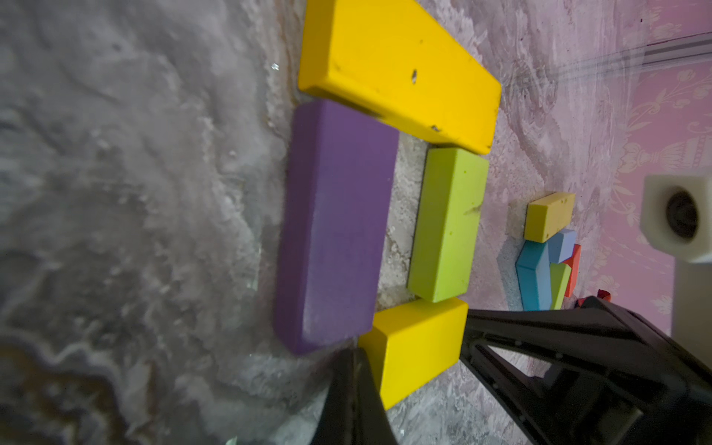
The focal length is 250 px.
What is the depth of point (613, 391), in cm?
10.3
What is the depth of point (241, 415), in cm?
7.3
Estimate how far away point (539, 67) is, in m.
0.176
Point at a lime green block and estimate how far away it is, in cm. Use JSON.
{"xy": [456, 170], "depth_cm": 9.9}
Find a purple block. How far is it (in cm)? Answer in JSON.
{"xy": [345, 147], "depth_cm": 6.3}
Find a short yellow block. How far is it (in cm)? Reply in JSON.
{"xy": [550, 210], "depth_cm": 19.9}
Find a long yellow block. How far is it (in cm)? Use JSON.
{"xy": [382, 61], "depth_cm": 6.6}
